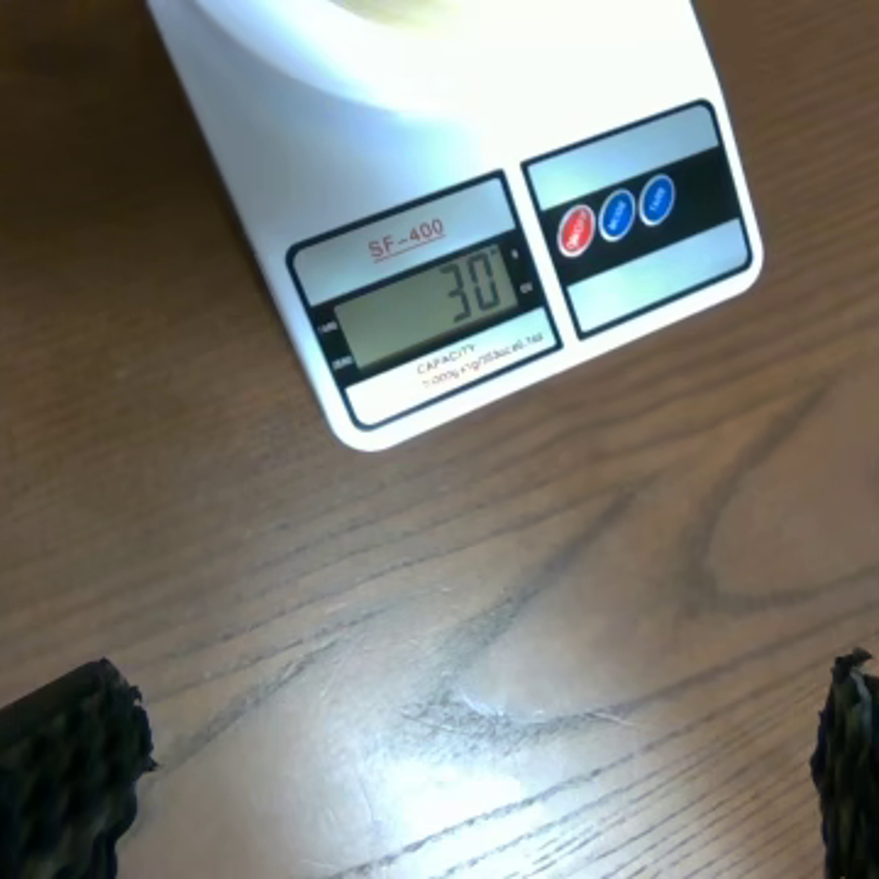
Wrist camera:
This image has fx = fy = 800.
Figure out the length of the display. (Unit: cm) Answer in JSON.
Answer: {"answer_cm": 5.1}
